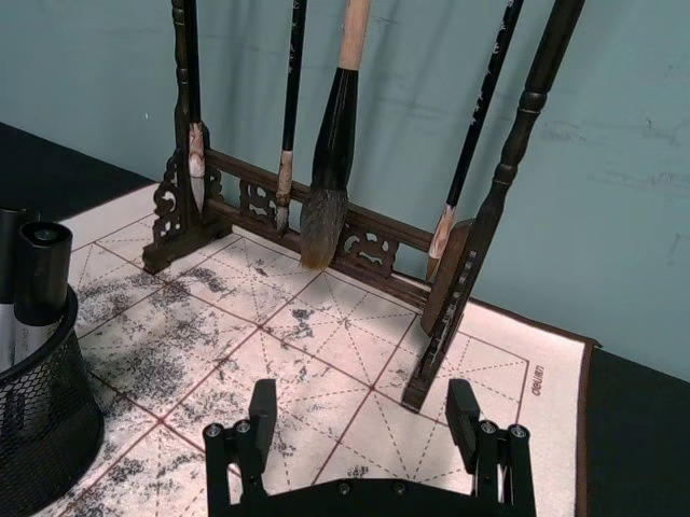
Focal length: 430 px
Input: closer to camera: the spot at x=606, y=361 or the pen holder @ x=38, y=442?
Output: pen holder @ x=38, y=442
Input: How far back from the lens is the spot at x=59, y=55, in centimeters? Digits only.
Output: 51.2
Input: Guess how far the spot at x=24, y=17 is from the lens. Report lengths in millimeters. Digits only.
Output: 509
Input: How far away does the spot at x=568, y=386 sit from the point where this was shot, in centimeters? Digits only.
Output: 33.3
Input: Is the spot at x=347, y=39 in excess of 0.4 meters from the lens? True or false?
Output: False
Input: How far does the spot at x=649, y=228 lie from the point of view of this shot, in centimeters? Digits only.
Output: 33.0
